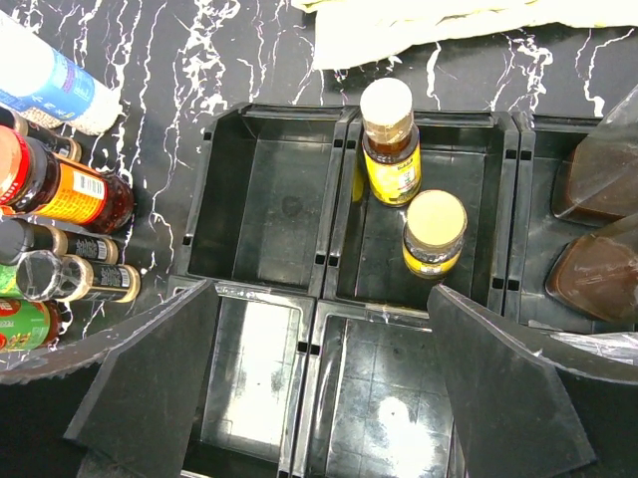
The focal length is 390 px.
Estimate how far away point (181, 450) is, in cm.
11.6
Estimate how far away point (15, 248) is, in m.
0.315
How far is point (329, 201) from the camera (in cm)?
28.8
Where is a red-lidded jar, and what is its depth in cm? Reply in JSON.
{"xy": [41, 184], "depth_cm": 31.0}
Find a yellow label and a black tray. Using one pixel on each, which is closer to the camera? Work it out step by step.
Yellow label: pixel (393, 181), depth ≈ 28.6 cm
Black tray: pixel (262, 209), depth ≈ 38.3 cm
Compare the depths: 28.6 < 38.3
Closer to the camera: yellow label
